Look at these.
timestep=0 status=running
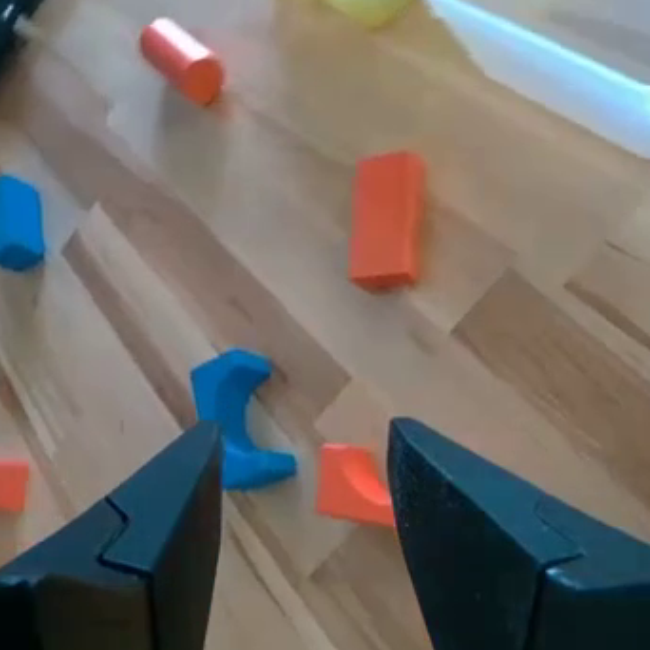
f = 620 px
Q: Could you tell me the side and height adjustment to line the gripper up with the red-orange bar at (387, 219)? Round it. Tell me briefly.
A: Move 5 cm right and 1 cm up.
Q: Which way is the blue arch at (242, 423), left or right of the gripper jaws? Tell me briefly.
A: Left.
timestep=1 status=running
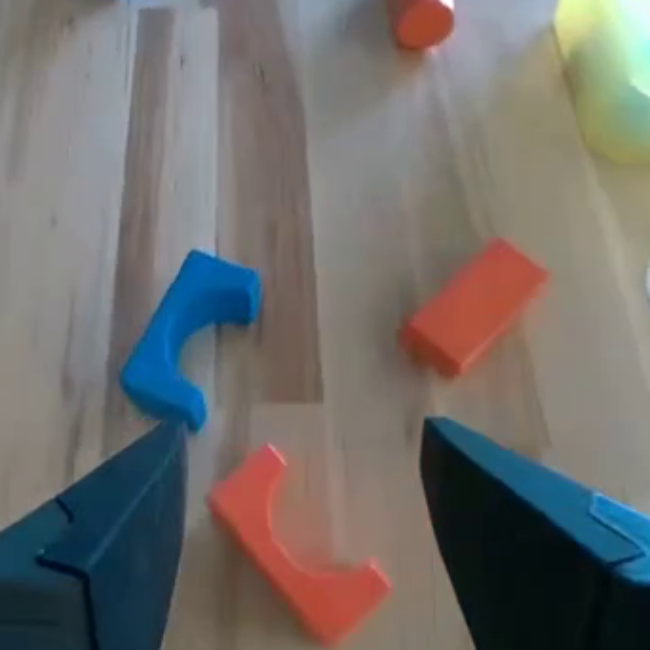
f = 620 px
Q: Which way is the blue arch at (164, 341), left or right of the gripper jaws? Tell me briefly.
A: Left.
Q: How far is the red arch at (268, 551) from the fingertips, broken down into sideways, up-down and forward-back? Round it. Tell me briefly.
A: To get to the red arch at (268, 551): 1 cm left, 8 cm down and 7 cm forward.
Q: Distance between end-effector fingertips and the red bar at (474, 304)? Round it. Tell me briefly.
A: 17 cm away.
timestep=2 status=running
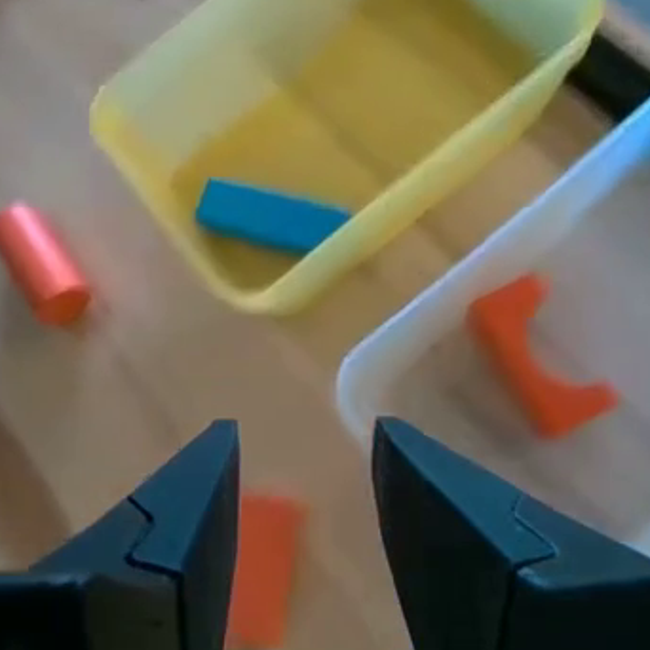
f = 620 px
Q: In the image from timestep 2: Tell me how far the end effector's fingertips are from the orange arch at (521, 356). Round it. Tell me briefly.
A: Around 18 cm to the orange arch at (521, 356).
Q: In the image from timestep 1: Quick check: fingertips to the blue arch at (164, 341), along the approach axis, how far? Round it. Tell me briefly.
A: Roughly 12 cm ahead of the tips.
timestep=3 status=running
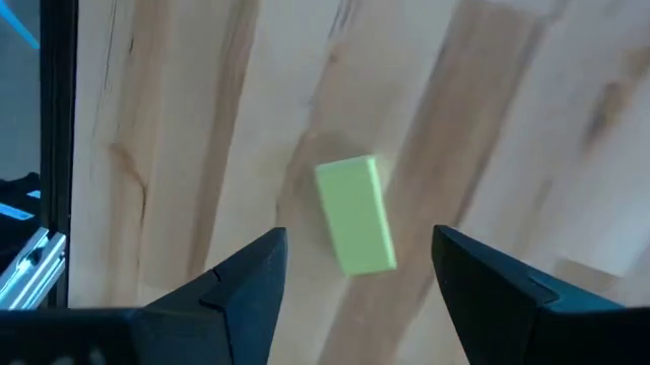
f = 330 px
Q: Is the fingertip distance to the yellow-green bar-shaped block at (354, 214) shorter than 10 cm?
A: yes
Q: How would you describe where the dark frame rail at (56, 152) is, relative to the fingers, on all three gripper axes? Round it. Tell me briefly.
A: 18 cm left, 0 cm up and 9 cm forward to get there.
